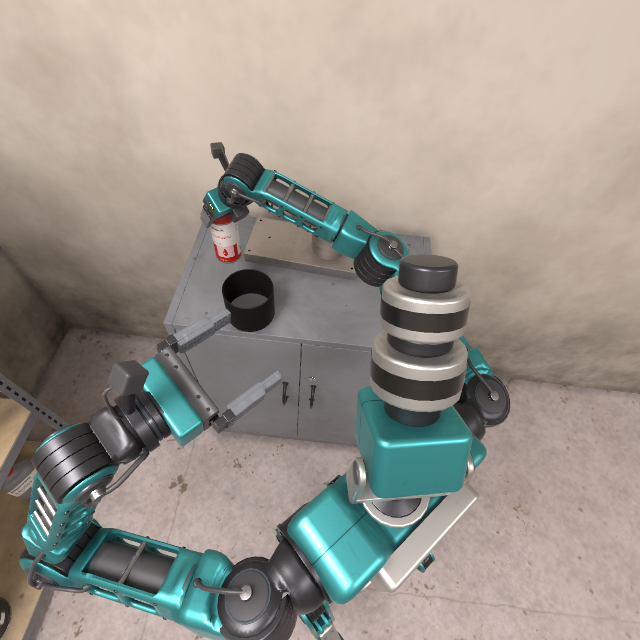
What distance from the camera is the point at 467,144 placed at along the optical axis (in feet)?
3.402

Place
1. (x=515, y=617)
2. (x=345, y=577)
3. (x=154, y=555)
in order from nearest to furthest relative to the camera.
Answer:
(x=345, y=577) < (x=154, y=555) < (x=515, y=617)

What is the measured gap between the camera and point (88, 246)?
1.513 meters

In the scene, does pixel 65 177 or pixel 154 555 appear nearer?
pixel 154 555

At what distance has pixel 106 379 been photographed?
6.259ft

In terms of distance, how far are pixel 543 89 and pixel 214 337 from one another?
39.90 inches

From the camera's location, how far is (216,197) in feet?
2.561

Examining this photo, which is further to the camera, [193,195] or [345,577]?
[193,195]

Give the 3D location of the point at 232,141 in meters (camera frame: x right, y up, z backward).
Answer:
(-0.243, 0.496, -1.094)

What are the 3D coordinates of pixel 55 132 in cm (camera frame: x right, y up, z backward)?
(-75.4, 53.5, -112.3)

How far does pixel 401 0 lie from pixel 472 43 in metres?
0.179

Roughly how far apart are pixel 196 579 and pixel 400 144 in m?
1.041

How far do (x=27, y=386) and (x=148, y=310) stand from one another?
63.8cm

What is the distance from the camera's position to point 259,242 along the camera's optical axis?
1197 millimetres

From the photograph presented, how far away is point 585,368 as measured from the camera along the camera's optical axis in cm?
189.9

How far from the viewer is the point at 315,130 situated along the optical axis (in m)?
1.045

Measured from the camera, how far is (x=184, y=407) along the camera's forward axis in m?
0.422

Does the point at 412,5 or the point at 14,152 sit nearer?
the point at 412,5

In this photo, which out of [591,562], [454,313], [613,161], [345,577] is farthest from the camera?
[591,562]

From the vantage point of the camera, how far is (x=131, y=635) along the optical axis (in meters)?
1.382

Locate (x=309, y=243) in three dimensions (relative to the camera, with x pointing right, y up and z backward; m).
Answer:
(-0.032, 0.235, -1.208)

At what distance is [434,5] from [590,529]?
6.501 ft

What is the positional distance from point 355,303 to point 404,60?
23.55 inches
